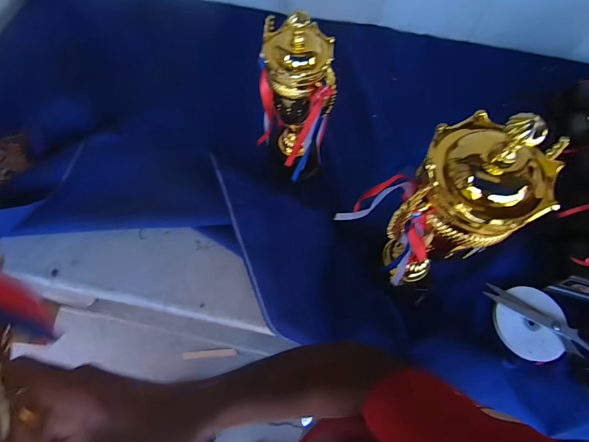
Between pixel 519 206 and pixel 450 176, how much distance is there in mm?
59

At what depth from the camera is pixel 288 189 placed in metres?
0.58

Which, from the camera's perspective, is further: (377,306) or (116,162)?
(116,162)

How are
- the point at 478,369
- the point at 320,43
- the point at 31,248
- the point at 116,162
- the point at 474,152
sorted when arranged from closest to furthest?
the point at 474,152 < the point at 320,43 < the point at 478,369 < the point at 31,248 < the point at 116,162

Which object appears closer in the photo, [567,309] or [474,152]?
[474,152]

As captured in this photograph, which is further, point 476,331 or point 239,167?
point 239,167

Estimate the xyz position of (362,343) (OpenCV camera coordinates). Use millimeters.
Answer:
(96, 174, 505)

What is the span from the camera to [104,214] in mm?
599

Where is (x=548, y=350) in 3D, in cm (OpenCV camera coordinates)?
(36.0, 18.3, 50.4)

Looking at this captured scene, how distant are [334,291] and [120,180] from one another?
1.346ft

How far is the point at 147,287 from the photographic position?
0.55 meters

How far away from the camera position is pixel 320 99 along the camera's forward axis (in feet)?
1.44

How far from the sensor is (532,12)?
2.496 feet

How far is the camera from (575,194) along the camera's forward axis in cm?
61.0

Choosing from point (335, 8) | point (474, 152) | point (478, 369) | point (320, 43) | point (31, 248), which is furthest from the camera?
point (335, 8)

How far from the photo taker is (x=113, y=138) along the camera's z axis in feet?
2.07

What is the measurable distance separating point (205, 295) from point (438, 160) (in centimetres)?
40.0

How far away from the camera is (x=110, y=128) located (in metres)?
0.63

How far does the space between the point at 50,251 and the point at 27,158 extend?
19.9 cm

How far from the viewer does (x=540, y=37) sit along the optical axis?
30.70 inches

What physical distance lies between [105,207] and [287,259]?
324mm

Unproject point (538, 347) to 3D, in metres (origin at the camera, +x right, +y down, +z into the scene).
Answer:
(0.347, 0.180, 0.507)

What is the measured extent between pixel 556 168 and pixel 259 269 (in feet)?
1.30
